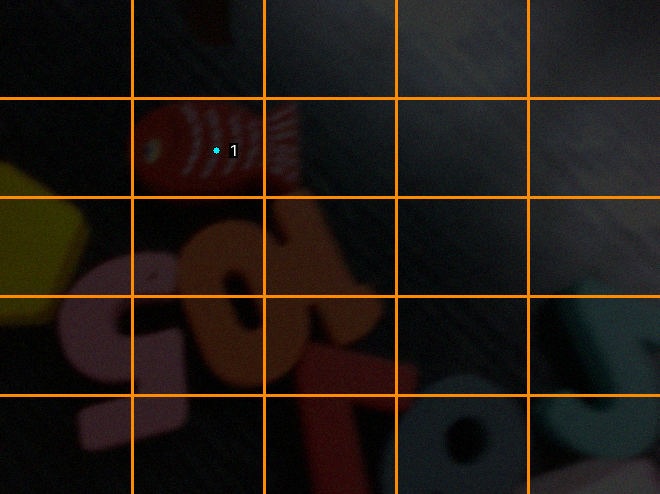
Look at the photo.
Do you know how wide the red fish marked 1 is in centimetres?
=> 2.4
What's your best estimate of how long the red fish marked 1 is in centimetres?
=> 3.9
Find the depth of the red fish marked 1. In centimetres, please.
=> 17.1
